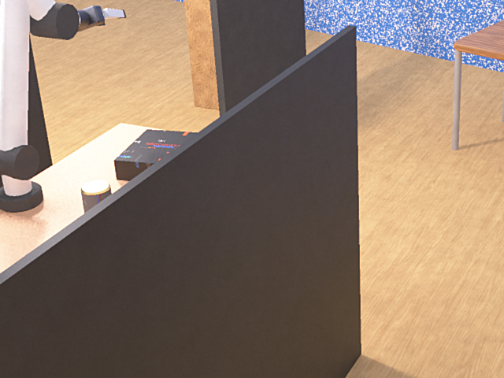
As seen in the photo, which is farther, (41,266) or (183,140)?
(183,140)

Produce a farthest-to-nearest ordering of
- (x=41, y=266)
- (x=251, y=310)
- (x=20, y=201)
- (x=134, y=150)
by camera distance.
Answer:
(x=134, y=150)
(x=20, y=201)
(x=251, y=310)
(x=41, y=266)

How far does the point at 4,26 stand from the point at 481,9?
306.2cm

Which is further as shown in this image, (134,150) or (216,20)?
(216,20)

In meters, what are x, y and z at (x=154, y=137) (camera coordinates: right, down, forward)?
(-0.256, -0.136, 2.431)

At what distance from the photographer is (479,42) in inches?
143.20

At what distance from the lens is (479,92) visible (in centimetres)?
441.3

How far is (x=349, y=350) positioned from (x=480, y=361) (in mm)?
373

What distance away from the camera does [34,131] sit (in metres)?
2.816

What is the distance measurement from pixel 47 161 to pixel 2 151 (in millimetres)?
720

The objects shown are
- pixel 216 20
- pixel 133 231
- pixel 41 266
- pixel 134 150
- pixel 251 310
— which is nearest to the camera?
pixel 41 266

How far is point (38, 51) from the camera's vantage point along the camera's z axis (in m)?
5.479

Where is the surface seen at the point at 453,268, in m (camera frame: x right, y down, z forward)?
(0.659, 0.261, 3.014)

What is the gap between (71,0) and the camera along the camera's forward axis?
257.10 inches

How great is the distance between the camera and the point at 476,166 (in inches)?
145.26

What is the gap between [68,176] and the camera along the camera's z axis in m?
2.379

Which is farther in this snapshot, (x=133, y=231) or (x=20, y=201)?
(x=20, y=201)

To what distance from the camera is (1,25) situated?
2.126 meters

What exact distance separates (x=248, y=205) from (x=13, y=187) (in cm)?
65.9

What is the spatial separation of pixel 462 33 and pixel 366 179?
146.1 cm

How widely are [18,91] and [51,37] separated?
0.151m

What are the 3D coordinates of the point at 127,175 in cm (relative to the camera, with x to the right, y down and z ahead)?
(-31.2, -3.5, 232.3)

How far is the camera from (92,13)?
7.522 feet
